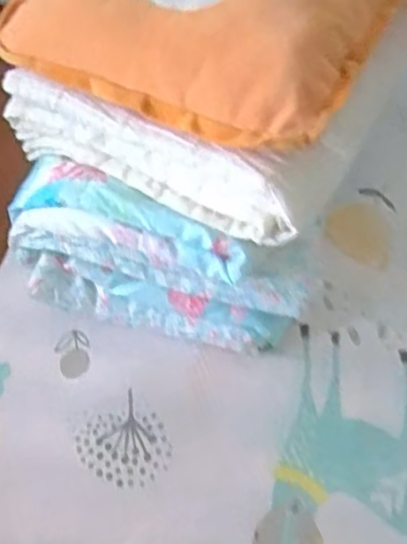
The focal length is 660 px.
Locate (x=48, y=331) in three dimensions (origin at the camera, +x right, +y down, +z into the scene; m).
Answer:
(-0.166, 0.064, 0.695)

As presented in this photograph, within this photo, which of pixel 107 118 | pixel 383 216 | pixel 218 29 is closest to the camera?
pixel 218 29

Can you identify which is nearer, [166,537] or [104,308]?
[166,537]

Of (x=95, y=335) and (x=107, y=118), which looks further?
(x=95, y=335)

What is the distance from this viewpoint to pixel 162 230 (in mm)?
624

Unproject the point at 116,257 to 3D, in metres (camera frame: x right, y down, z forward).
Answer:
(-0.086, -0.014, 0.646)

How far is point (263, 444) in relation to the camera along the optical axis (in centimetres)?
65.9

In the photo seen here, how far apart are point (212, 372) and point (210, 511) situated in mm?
138

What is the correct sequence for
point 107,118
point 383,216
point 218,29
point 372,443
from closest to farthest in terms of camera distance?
point 218,29, point 107,118, point 372,443, point 383,216

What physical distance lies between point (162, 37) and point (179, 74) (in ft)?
0.12

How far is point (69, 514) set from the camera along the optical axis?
0.62 meters

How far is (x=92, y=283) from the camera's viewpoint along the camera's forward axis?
0.68 m

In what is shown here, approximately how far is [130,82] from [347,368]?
1.213 ft

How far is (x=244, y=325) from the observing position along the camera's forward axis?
0.67 metres

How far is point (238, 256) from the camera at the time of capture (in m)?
0.61

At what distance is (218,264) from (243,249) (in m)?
0.03

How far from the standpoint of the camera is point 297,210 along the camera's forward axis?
62.3 cm

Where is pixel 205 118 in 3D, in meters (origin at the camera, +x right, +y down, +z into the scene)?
(0.001, -0.130, 0.558)

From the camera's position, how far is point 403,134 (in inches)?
32.37

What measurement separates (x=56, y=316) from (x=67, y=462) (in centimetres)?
15.1

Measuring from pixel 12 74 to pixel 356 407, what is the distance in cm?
48.2

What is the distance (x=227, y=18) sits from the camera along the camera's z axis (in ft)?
1.82
